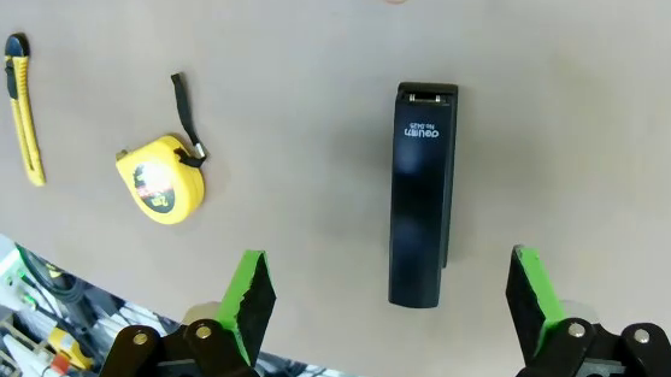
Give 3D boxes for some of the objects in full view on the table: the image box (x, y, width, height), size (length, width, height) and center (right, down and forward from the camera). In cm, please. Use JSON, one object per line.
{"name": "yellow tape measure", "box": [116, 73, 90, 151], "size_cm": [9.0, 6.7, 2.4], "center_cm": [-11.3, -1.6, 28.7]}

